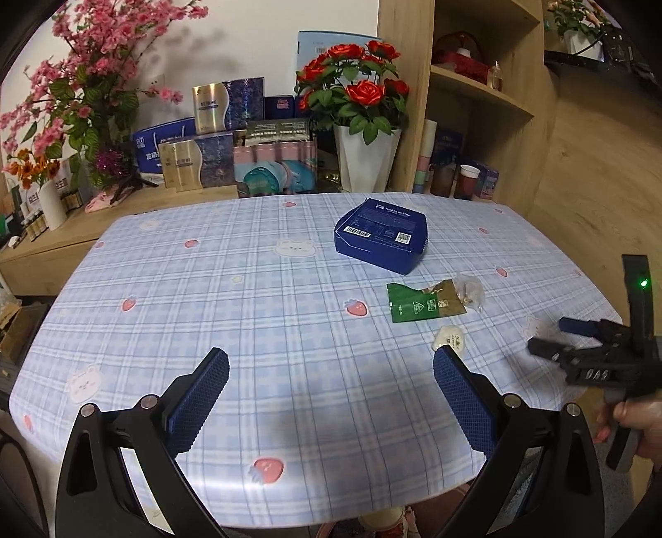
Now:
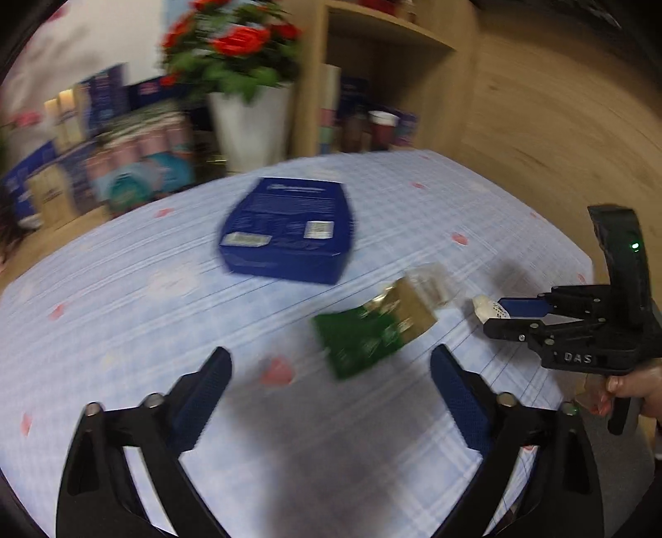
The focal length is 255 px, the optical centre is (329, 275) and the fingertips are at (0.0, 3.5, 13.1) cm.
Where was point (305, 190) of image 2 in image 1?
[399, 213]
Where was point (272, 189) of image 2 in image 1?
[376, 208]
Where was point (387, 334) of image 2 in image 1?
[430, 304]
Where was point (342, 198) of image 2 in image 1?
[423, 224]
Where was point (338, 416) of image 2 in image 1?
[387, 341]
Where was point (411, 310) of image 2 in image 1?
[449, 297]
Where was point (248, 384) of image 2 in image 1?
[336, 311]
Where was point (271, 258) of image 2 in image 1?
[369, 247]
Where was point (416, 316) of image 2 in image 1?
[452, 302]
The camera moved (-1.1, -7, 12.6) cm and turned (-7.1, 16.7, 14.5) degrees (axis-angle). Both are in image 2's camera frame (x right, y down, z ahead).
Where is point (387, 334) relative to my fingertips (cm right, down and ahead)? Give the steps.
Same point in image 1: (430, 304)
Lens distortion: small
Without the rotation = (430, 304) rotated by (7.1, -16.7, -14.5) degrees = (351, 256)
Shift in y = 256 - 334 = -78 px
Pixels from centre = 256 - 275 = -19 px
Depth = (focal length * move down - pixels from centre * move ahead) / shift = (255 * (-7) - (-19) * 12.6) / (-78) = (-1785 - (-239.4)) / (-78) = -1545.6 / (-78) = 19.8 cm
Right of the camera ~ 4.7 cm
Down from the camera ~ 4.7 cm
Offset = (right, down, depth) - fingertips = (4.7, 4.7, 19.8) - (0.0, 3.5, 13.1) = (4.7, 1.2, 6.7) cm
If I closed now, would that point be between the fingertips? no
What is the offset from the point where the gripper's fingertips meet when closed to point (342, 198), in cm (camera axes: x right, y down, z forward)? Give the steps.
Same point in image 1: (423, 224)
Lens distortion: too large to triangulate
Depth ~ 29.2 cm
Right of the camera ~ 1.5 cm
Down from the camera ~ -9.0 cm
Offset = (right, down, depth) - fingertips = (1.5, -9.0, 29.2) - (0.0, 3.5, 13.1) = (1.5, -12.5, 16.1) cm
If I closed now, would that point be between the fingertips? no
